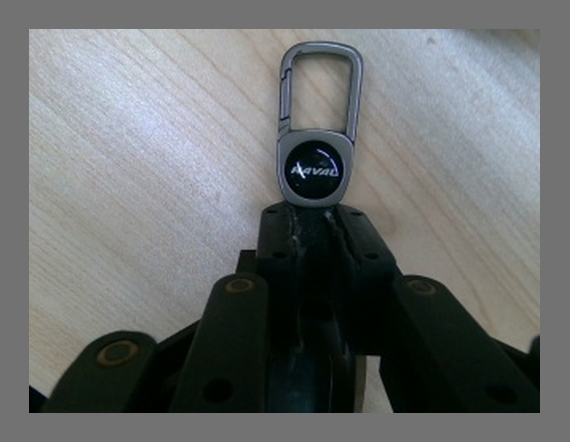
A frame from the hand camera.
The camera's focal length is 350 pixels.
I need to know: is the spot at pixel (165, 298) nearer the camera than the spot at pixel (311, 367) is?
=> no
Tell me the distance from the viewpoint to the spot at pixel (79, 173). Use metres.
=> 0.106m
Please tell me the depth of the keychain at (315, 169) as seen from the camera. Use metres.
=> 0.081m
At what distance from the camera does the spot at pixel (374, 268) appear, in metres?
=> 0.071m
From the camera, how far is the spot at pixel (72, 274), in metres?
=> 0.115m
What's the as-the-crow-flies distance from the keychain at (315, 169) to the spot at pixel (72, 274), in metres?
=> 0.091m
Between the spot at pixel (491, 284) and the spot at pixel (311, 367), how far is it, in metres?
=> 0.068m
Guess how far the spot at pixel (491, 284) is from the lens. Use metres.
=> 0.110m
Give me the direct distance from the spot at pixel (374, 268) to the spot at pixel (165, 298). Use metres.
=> 0.076m
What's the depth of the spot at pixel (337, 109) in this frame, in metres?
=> 0.097m
